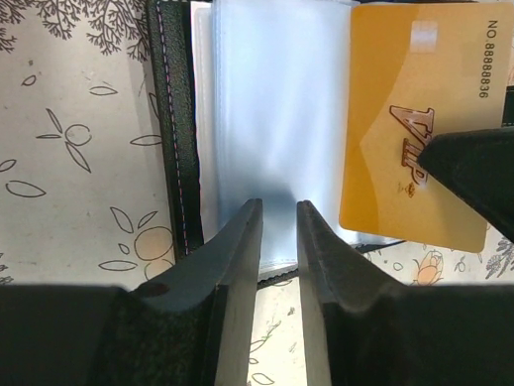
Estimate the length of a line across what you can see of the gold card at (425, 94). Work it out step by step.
True size ≈ 8.3 cm
Endpoints: (412, 240), (434, 4)
Size in pixels = sqrt((434 - 412)^2 + (240 - 4)^2) = 237 px
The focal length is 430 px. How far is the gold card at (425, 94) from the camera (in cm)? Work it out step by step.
Depth = focal length * true size / size in pixels = 430 * 8.3 / 237 = 15.1 cm
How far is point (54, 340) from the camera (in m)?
0.031
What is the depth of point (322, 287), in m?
0.078
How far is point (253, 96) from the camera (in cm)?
14.3
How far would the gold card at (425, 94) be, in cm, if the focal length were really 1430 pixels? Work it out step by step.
Depth = focal length * true size / size in pixels = 1430 * 8.3 / 237 = 50.1 cm
